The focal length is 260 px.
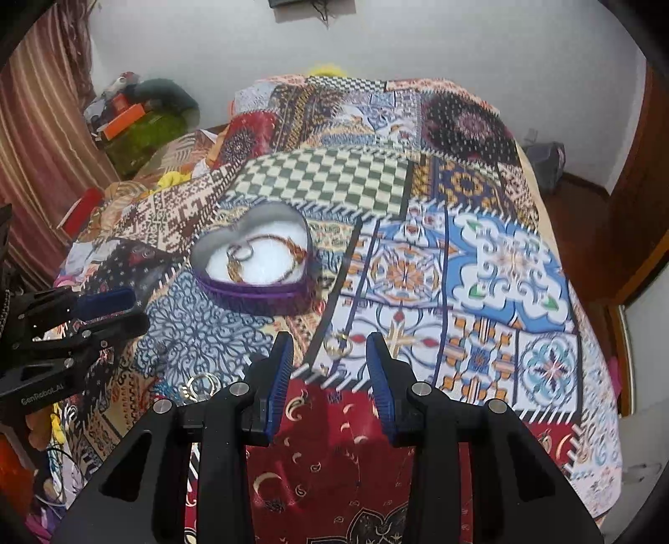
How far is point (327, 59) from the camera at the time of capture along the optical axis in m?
1.004

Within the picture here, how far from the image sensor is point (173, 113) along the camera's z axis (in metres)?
1.230

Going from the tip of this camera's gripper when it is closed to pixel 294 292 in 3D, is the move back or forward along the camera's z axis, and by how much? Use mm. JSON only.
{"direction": "forward", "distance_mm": 42}

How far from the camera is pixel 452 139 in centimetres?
47.5

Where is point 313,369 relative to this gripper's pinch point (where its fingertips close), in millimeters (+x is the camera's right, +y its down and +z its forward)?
(-9, 22, 29)

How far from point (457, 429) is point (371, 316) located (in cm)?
12.3

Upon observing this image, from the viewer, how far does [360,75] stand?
105.9cm

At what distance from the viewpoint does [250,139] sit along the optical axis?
21.67 inches

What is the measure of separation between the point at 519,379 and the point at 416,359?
8.6 cm

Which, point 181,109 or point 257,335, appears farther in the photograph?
point 181,109

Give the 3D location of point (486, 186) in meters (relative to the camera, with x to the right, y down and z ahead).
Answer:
(0.200, -0.112, 0.264)

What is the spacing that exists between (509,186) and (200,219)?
546 mm

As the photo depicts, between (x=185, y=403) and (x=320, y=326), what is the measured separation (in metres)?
0.111

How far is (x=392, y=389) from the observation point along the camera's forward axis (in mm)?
81

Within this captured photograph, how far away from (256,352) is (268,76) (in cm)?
156.3

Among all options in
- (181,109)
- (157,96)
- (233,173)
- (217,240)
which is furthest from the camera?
(181,109)

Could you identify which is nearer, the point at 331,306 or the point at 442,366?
the point at 442,366

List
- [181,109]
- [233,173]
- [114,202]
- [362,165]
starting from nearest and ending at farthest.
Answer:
1. [362,165]
2. [233,173]
3. [114,202]
4. [181,109]

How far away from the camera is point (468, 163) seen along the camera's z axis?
0.447m

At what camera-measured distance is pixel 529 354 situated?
14.3 cm

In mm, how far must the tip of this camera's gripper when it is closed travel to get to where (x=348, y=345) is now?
43

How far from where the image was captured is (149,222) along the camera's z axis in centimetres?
30.9

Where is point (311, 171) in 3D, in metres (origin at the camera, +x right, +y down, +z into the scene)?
(-0.018, -0.125, 0.290)

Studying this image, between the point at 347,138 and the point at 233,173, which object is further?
the point at 347,138

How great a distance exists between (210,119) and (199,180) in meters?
1.556

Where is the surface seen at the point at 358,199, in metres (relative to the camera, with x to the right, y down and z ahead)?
(0.034, -0.080, 0.259)

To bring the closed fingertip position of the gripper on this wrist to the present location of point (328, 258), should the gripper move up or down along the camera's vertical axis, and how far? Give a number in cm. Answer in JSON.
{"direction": "up", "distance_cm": 5.2}
